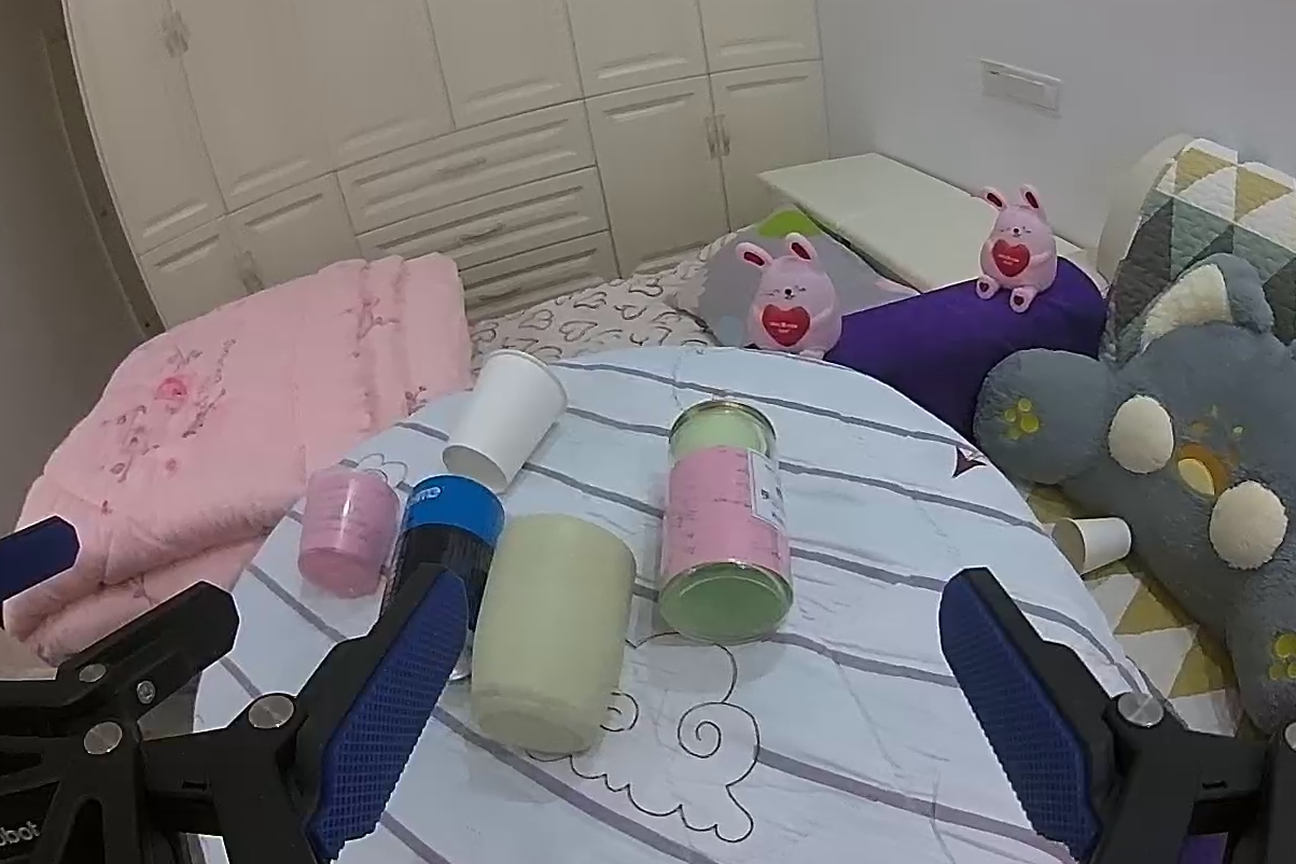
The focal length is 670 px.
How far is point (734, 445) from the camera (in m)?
0.378
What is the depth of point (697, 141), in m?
2.025
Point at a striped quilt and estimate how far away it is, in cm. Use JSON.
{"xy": [792, 858], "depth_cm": 23.2}
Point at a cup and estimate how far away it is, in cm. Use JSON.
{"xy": [516, 401], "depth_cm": 46.1}
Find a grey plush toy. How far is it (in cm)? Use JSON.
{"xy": [1240, 449], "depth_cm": 53.9}
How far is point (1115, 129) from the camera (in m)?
0.985
